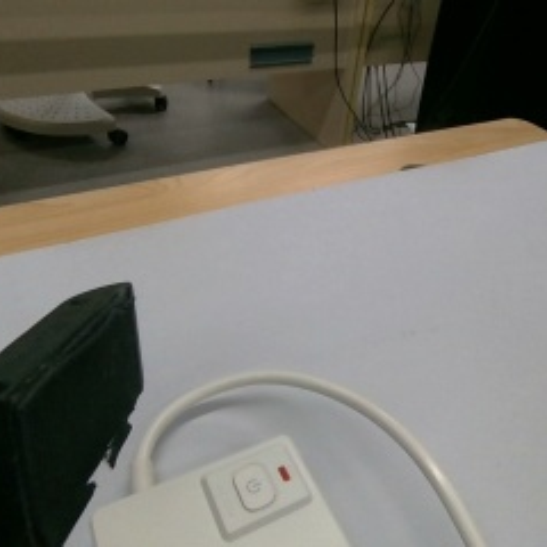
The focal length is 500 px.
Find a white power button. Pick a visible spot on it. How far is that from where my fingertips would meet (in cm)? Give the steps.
Where the fingertips would meet: pixel (345, 306), depth ~ 11.4 cm
White power button: pixel (251, 479), depth ~ 20.1 cm
Forward = object depth - fingertip depth = 20.1 - 11.4 = 8.7 cm
Right of the fingertips ~ -3.1 cm
Down from the fingertips ~ 7.6 cm
Straight-line distance = sqrt(forward**2 + right**2 + down**2) = sqrt(8.7**2 + (-3.1)**2 + 7.6**2) = 12.0 cm
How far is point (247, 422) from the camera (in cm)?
25.2
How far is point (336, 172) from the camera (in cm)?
50.0
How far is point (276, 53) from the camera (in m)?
1.481
